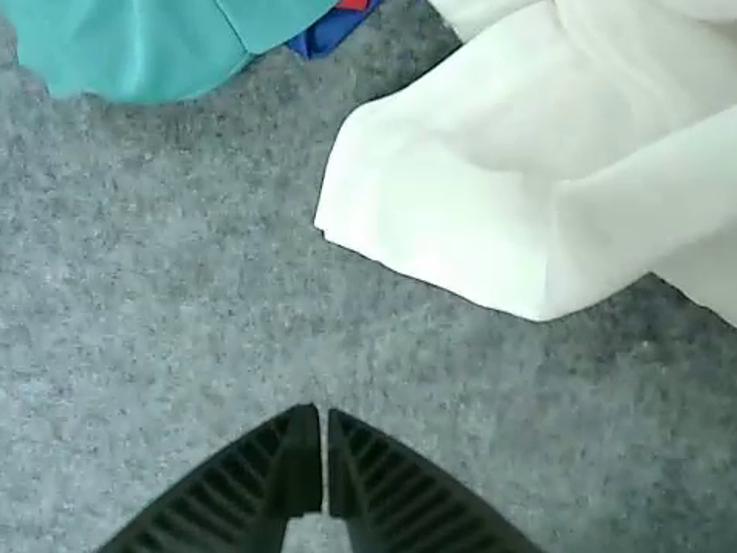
Query: Say how far the surface at x=82, y=437 is from the surface at x=420, y=482. A rough figure will do.
Result: 0.17 m
Query: depth of the surface at x=296, y=231
A rough figure will do.
Result: 0.22 m
Query: How far off is the surface at x=0, y=471 from whoever took this picture? A rough figure will do.
Result: 0.25 m
Query: At what distance from the camera does the surface at x=82, y=437 appear? A rough figure will do.
Result: 0.24 m
Query: If I drew a straight line from the surface at x=296, y=231 to the surface at x=517, y=103, how long would it be? A rough figure will do.
Result: 0.08 m
Query: Work out which of the surface at x=517, y=103 and the surface at x=420, y=482 is closer to the camera.
Result: the surface at x=420, y=482
Query: Find the distance between the surface at x=243, y=547 and the camera. A rough figure will do.
Result: 0.09 m
Query: Now find how far the surface at x=0, y=471 is from the surface at x=243, y=547. A rough figure will do.
Result: 0.20 m
